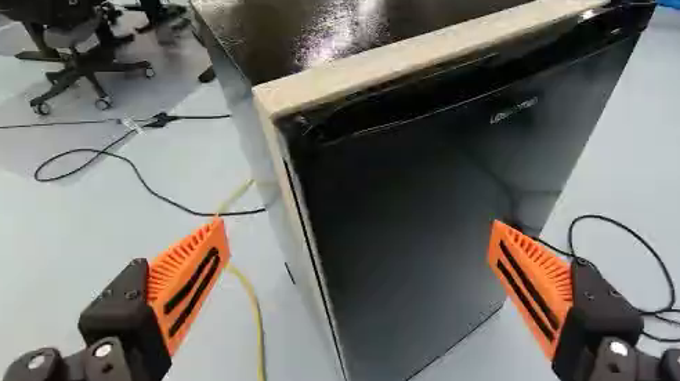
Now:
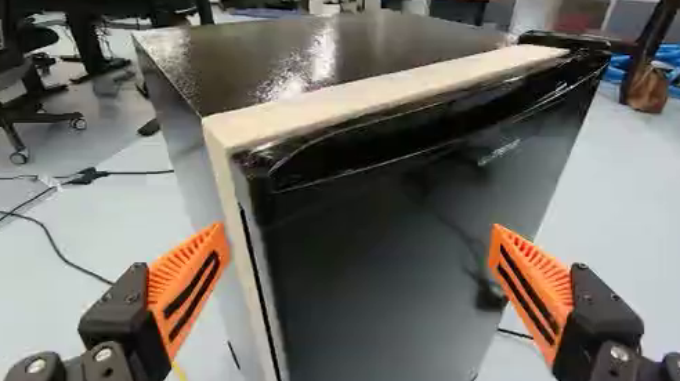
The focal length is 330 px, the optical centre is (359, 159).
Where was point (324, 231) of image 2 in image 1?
[354, 177]
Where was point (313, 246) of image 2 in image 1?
[345, 188]
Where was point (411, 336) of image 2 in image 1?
[434, 265]
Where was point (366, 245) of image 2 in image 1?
[391, 189]
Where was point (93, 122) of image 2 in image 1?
[159, 69]
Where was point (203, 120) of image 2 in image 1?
[251, 88]
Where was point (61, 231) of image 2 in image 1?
[145, 167]
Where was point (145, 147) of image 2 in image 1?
[206, 92]
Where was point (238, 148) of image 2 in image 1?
[280, 113]
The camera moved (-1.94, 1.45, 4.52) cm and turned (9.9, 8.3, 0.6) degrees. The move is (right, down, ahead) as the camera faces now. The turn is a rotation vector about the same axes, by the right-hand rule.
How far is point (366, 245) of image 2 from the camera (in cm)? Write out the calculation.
Same point in image 1: (391, 189)
Lens distortion: small
Without the rotation = (391, 189) rotated by (-9.9, -8.3, -0.6) degrees = (344, 248)
Shift in x = 344 − 366 = -22 px
Pixels from centre = 344 − 359 = -15 px
Depth = (focal length × move right − pixels from centre × move ahead) ÷ shift = (330 × (-1.94) − (-15) × 4.52) ÷ (-22) = (-640.2 − (-67.8)) ÷ (-22) = -572.4 ÷ (-22) = 26.0 cm
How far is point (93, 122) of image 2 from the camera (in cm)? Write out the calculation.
Same point in image 1: (159, 69)
Lens distortion: small
Without the rotation = (159, 69) rotated by (-9.9, -8.3, -0.6) degrees = (94, 124)
Shift in y = 124 − 122 = 2 px, too small to triangulate
Depth by eye ≈ 196.7 cm
